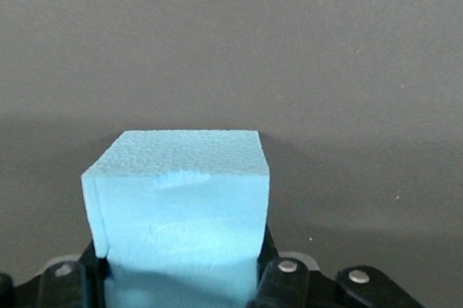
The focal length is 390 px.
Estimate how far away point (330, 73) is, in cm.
17.6
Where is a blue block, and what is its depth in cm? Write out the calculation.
Position in the image: (175, 199)
Edge pixels: (92, 235), (262, 235)
Apparent size = 262 - 92 = 170 px
Actual size ≈ 5.7 cm
Depth = focal length × actual size / apparent size = 390 × 5.7 / 170 = 13.1 cm
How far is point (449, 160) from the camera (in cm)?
18.1
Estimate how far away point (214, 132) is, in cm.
17.8
